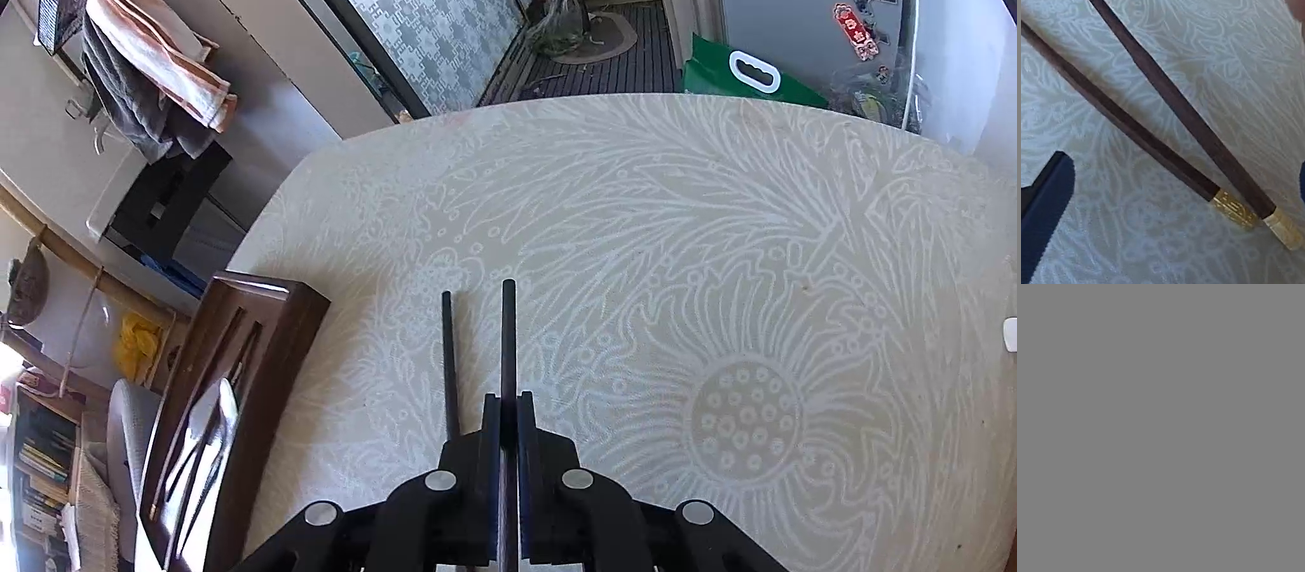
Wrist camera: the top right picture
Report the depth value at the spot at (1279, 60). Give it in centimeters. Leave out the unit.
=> 21.0
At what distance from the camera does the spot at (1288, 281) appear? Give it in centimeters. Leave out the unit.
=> 13.6
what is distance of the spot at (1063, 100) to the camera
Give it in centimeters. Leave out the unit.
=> 15.8
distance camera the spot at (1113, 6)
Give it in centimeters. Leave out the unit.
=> 19.9
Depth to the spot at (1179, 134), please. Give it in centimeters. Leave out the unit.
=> 16.3
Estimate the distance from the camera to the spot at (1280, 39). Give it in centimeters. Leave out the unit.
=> 22.2
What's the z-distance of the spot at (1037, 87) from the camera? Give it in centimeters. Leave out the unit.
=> 15.7
